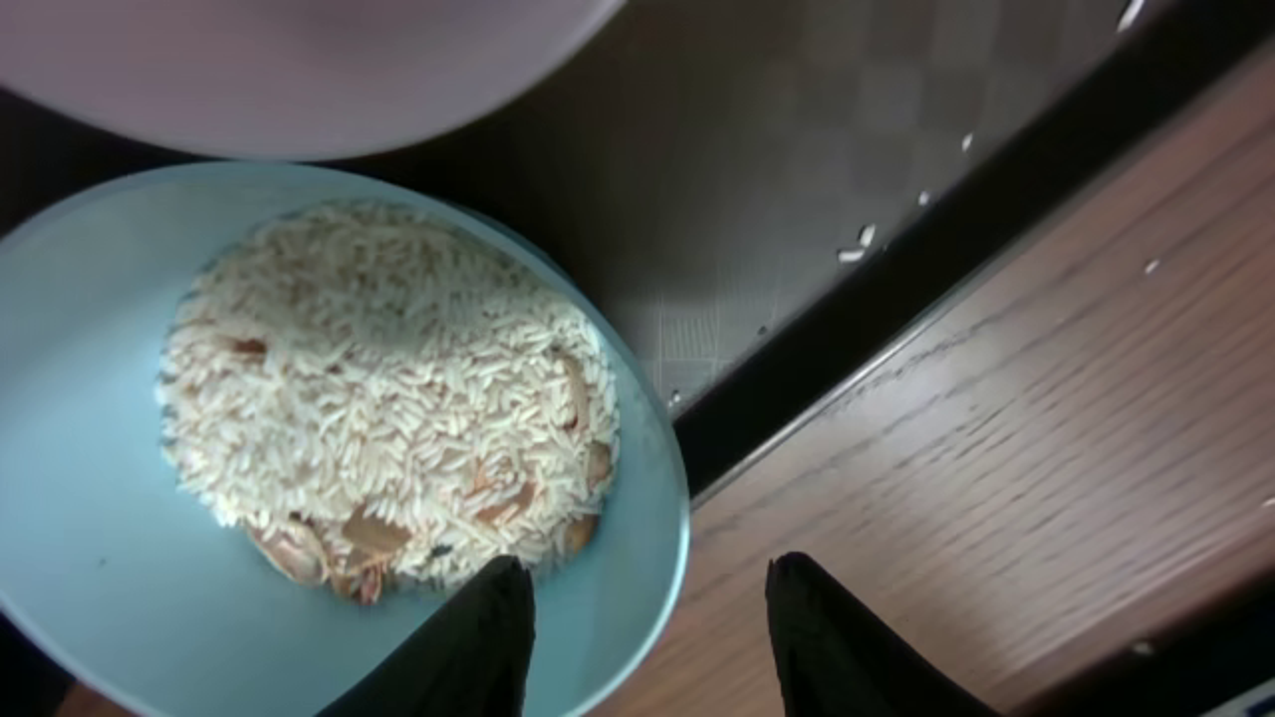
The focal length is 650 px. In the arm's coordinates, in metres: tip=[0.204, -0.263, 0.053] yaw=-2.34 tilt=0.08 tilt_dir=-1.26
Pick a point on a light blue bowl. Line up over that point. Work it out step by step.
Light blue bowl: at (144, 594)
Spot straight below the gripper: (630, 435)
Error right in the picture ~ -0.099 m
Error up in the picture ~ -0.027 m
Picture right, in the arm's axes = (cos(yaw), sin(yaw)) = (cos(-2.34), sin(-2.34)) = (-0.696, -0.718)
Picture up, in the arm's axes = (-sin(yaw), cos(yaw)) = (0.718, -0.696)
Move = error right * picture right + error up * picture up = -0.099 * (-0.696, -0.718) + (-0.027) * (0.718, -0.696) = (0.050, 0.090) m
Target = tip + move = (0.204, -0.263) + (0.050, 0.090) = (0.254, -0.173) m
Distance to move = sqrt(0.050**2 + 0.090**2) = 0.103 m
Lined up before moving (within 0.02 m)? 0.103 >= 0.02, so no
